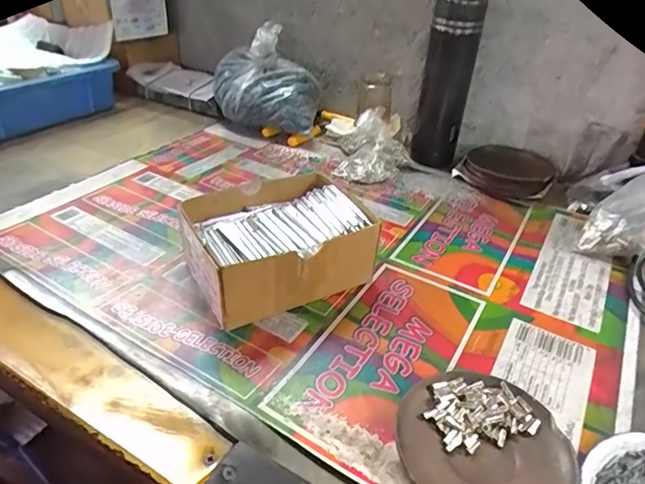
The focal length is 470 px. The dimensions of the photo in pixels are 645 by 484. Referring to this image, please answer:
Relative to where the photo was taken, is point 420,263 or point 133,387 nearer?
point 133,387

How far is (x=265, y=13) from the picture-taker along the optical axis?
29.91 inches

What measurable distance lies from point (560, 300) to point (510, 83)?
1.125 ft

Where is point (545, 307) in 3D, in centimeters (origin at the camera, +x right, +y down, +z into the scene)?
(21.4, 6.3, 45.3)

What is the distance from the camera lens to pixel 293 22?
74.6 cm

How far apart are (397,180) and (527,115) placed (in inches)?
8.33

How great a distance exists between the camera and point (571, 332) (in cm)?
42.7

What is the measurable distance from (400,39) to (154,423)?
608 mm

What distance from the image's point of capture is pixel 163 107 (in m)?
0.790

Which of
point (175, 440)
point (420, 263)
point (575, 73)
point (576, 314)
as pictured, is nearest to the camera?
point (175, 440)

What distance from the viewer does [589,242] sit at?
1.717ft

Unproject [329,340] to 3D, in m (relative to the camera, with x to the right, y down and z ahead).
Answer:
(0.006, 0.084, 0.406)

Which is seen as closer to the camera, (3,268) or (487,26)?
(3,268)

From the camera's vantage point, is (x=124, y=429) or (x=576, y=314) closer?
(x=124, y=429)

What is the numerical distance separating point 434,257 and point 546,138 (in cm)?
28.7

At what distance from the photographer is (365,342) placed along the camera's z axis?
406mm

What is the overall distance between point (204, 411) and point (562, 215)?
1.600 feet

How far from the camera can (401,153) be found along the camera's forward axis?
0.670 m

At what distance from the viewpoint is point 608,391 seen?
375mm

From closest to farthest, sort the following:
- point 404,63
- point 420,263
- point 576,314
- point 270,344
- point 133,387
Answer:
point 133,387 → point 270,344 → point 576,314 → point 420,263 → point 404,63

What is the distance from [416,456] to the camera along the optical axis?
31.1cm

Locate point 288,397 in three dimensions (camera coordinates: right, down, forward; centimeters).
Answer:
(-2.5, 11.6, 35.2)

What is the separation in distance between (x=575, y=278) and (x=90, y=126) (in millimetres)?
701
